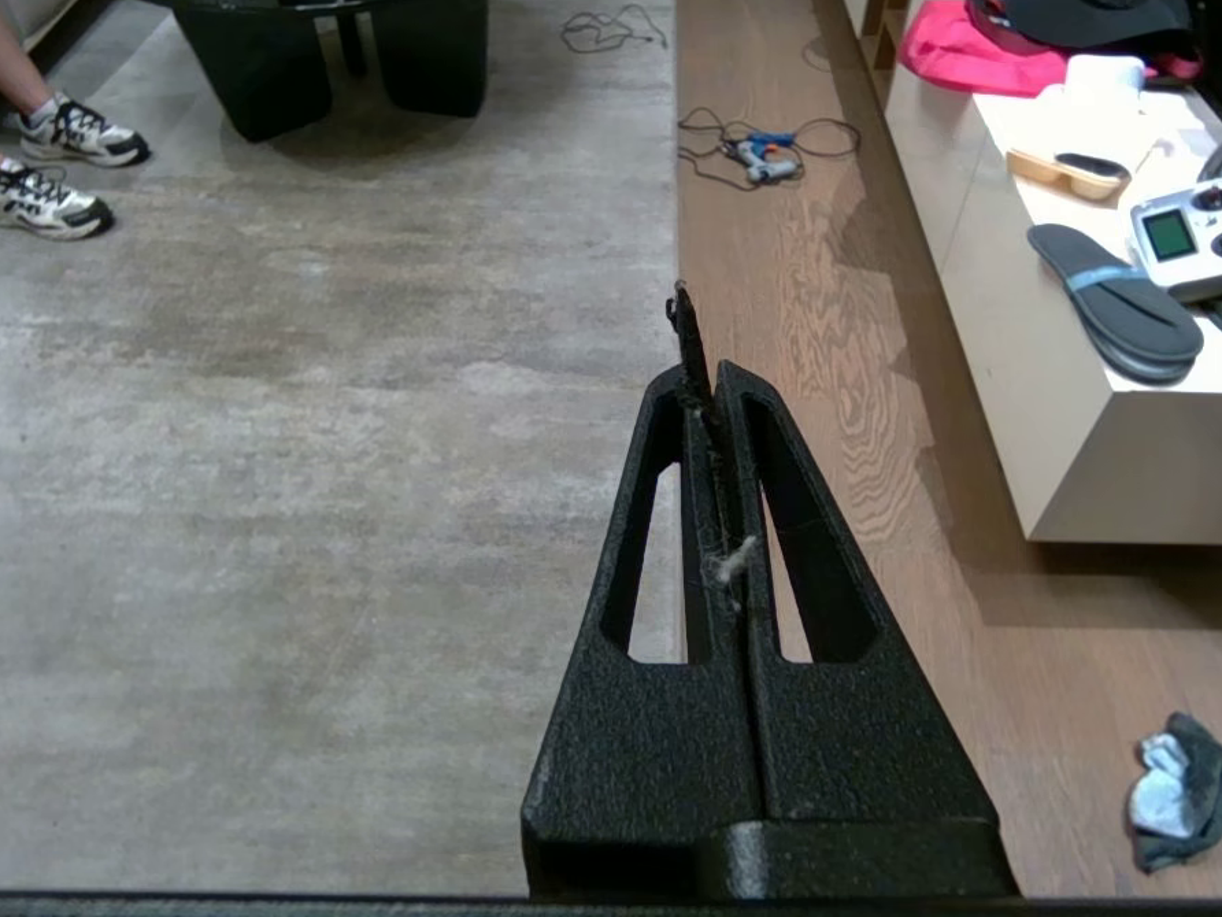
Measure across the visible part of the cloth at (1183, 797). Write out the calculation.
Real span ≈ 16.9 cm
Edge pixels: (1169, 719), (1194, 855)
Apparent span = √((1194 - 1169)² + (855 - 719)²) = 138 px
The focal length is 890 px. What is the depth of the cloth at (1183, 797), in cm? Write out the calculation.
Depth = focal length · real span / apparent span = 890 · 16.9 / 138 = 109.0 cm
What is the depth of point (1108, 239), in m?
1.158
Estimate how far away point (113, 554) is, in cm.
129.6
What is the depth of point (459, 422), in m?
1.478
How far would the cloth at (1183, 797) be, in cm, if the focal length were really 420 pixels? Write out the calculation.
Depth = focal length · real span / apparent span = 420 · 16.9 / 138 = 51.4 cm
